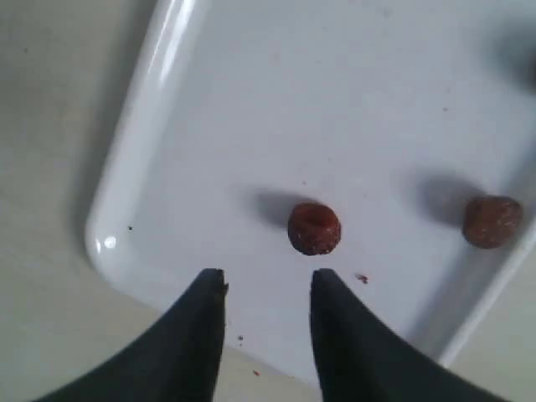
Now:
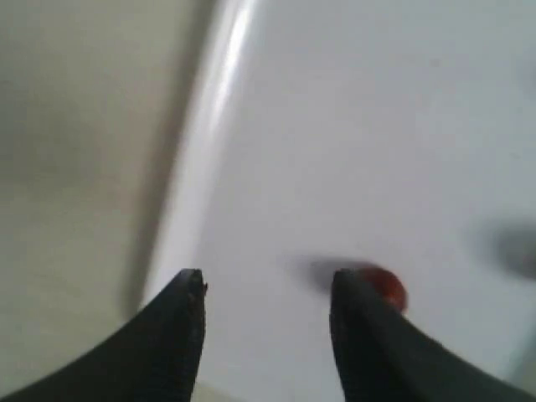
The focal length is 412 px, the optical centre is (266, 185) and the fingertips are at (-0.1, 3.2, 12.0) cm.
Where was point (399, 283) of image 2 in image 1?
[335, 217]
